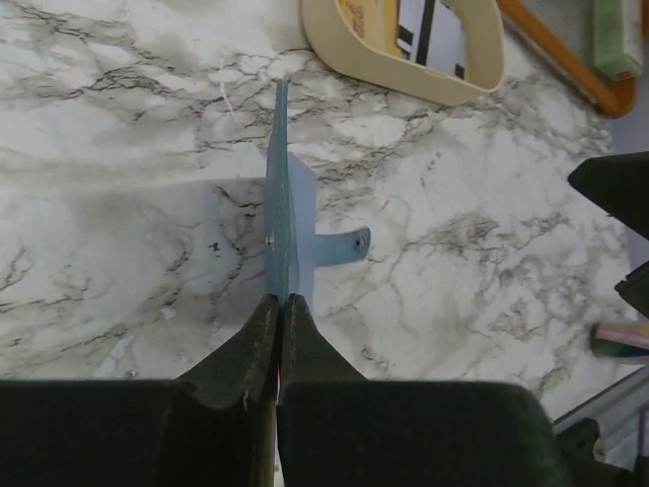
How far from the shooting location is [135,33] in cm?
24.2

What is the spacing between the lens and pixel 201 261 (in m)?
0.252

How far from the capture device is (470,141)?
0.419 m

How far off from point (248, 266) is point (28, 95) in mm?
145

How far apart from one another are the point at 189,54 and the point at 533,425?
0.912 ft

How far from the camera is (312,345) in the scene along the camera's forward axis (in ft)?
0.318

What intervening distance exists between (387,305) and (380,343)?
0.094 feet

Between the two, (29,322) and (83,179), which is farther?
(83,179)

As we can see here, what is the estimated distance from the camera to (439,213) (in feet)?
1.255

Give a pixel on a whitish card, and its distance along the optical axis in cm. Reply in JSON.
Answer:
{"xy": [438, 25], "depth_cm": 38.7}

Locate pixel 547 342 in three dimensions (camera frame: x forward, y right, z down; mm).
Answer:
(466, 233, 104)

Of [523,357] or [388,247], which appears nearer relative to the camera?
[388,247]

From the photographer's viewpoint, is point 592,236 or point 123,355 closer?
point 123,355

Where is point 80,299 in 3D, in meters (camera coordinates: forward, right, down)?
(0.213, -0.122, 0.028)

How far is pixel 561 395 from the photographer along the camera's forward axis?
0.473 meters

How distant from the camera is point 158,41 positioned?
249mm

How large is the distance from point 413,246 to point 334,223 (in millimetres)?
81

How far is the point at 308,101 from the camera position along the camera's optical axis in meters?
0.311
